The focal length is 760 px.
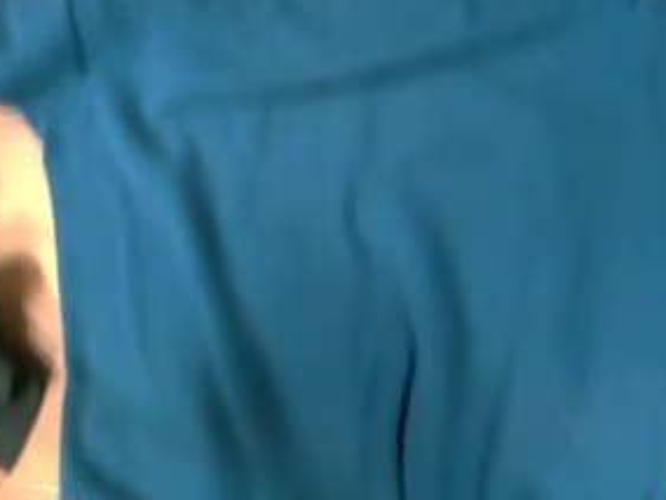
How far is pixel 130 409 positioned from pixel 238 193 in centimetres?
17.6

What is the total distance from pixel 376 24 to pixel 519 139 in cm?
12.5

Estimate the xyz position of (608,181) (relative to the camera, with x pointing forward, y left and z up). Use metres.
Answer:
(0.415, -0.157, 0.039)

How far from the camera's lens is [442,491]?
452 millimetres

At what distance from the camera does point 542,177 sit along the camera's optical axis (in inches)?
17.10

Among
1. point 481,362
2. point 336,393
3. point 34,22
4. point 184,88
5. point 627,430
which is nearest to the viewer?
point 627,430

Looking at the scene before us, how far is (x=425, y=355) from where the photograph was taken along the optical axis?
1.516ft

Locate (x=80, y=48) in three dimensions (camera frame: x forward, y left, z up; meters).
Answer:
(0.605, 0.185, 0.151)

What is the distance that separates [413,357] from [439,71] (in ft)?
0.59

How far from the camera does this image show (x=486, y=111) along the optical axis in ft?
1.49

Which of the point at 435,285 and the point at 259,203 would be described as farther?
the point at 259,203

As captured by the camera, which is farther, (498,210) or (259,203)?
(259,203)

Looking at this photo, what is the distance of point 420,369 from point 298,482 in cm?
11.4

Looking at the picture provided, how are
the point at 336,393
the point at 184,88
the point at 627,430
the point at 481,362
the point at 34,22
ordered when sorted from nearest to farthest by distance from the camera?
the point at 627,430, the point at 481,362, the point at 336,393, the point at 184,88, the point at 34,22

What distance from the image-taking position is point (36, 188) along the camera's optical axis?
2.068 feet

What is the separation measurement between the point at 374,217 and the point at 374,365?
9.3cm

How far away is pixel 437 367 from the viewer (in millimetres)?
457

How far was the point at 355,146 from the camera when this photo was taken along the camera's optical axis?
497 mm

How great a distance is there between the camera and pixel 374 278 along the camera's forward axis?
19.02 inches

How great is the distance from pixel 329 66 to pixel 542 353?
0.23m

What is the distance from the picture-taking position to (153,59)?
581 millimetres

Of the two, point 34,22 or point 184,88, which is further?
point 34,22

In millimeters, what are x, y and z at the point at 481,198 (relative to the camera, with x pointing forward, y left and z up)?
(452, -91, 31)
